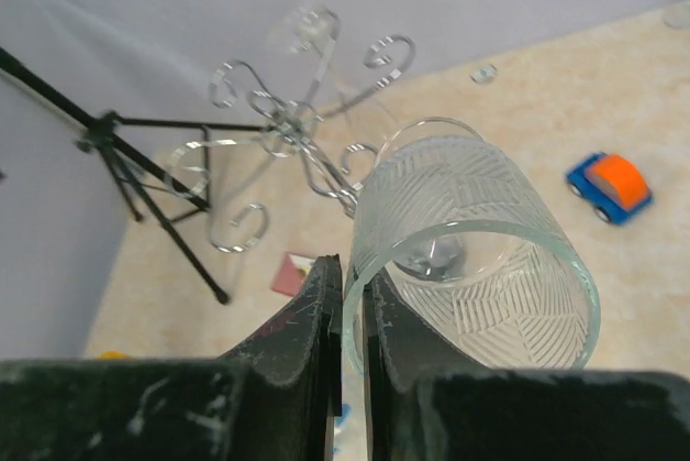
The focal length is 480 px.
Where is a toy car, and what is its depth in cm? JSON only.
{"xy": [605, 180], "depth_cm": 54.0}
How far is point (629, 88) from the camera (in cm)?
66.1
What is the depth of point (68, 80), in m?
0.916
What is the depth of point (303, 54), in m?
0.833
